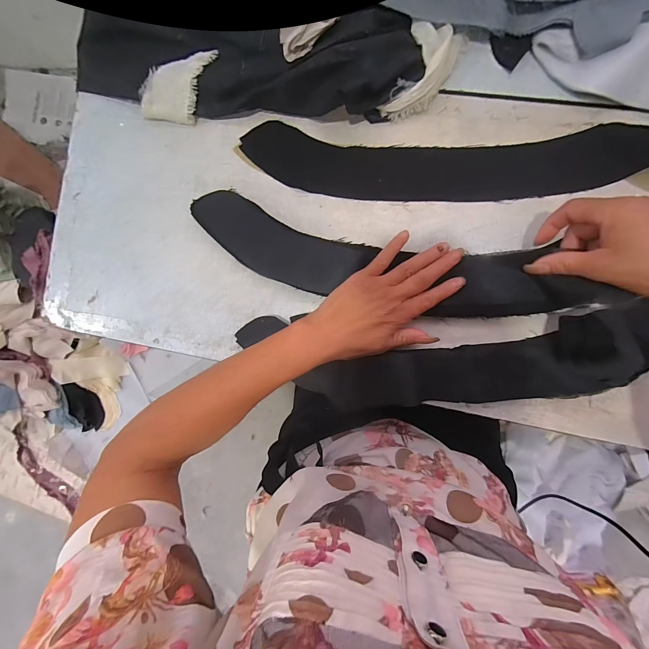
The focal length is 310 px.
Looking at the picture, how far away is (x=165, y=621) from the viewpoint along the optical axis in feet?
0.569

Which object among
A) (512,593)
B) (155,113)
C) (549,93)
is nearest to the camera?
(512,593)

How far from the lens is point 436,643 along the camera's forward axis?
16.3cm

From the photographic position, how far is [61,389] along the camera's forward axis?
0.798m

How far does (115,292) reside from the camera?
0.385m

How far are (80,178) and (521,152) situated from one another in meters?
0.520

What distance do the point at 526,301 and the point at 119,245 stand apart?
0.466 meters

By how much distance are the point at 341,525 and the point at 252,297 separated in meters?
0.247

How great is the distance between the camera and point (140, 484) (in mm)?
235

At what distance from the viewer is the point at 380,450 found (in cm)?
38.0

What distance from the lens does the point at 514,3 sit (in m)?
0.301

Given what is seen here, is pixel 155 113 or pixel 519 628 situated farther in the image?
pixel 155 113

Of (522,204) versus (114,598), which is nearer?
(114,598)

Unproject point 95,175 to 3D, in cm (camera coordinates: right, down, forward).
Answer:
(-28.9, -18.8, 39.0)

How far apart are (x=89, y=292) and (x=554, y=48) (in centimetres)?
58.2

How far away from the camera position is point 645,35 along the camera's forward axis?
282 mm

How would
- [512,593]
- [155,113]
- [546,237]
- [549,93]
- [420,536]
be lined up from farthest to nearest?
[155,113] > [549,93] > [546,237] > [420,536] > [512,593]

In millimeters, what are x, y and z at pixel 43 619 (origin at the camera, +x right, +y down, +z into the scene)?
(-150, 157, 165)

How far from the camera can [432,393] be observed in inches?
12.43

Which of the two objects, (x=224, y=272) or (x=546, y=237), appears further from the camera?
(x=224, y=272)

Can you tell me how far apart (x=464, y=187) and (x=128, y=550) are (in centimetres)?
43.0

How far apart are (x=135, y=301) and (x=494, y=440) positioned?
1.757 ft

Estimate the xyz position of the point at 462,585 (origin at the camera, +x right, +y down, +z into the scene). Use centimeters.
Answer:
(8.7, 16.4, 19.5)
